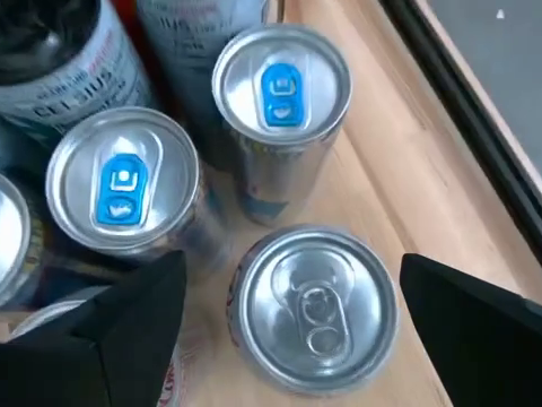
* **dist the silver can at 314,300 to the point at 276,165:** 5.4 centimetres
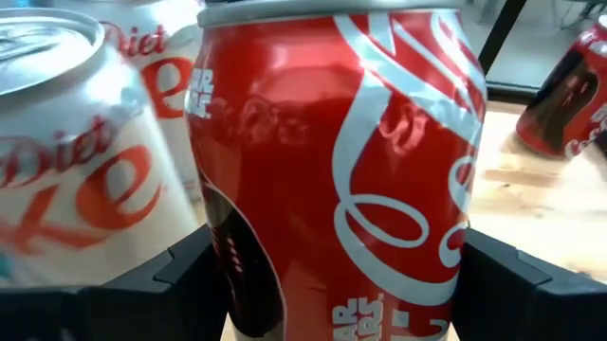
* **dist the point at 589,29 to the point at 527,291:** 31.4 centimetres
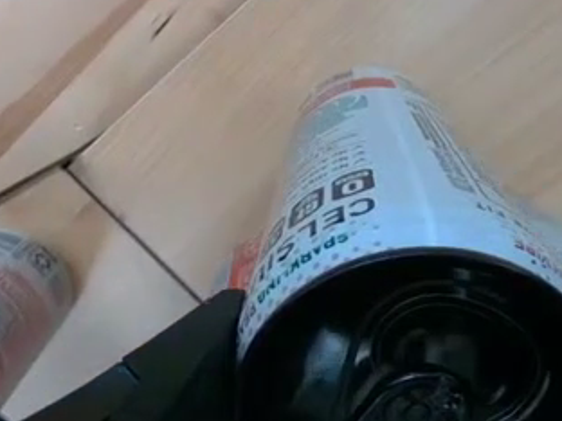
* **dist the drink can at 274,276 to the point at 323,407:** 2.1 centimetres
